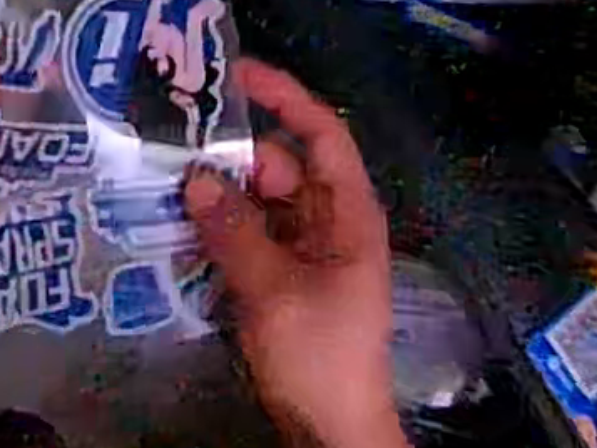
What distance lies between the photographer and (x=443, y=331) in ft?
2.873

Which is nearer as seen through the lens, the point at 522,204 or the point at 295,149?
the point at 295,149

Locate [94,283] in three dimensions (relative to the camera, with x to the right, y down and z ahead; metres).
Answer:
(-0.083, 0.024, 0.428)

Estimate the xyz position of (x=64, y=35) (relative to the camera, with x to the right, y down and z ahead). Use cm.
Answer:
(-8.8, -7.1, 39.0)

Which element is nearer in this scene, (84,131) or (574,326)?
(84,131)

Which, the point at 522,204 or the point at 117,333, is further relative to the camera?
the point at 522,204

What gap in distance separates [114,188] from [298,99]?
8.2cm

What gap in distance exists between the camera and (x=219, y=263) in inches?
17.10

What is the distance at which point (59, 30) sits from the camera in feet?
1.276

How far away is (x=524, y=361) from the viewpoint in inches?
33.25

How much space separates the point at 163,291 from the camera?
43.3 cm

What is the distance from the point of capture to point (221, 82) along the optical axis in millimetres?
422

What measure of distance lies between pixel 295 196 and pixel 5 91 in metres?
0.123

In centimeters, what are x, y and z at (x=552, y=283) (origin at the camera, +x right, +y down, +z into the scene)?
(18.9, 4.4, 82.2)

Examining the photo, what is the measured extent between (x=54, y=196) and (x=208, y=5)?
97mm

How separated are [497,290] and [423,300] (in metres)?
0.062

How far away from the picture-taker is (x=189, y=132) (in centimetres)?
41.9

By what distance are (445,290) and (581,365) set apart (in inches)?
4.71

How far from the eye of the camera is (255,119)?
0.429 m

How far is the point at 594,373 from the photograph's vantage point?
81.0cm

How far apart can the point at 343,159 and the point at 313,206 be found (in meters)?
0.023
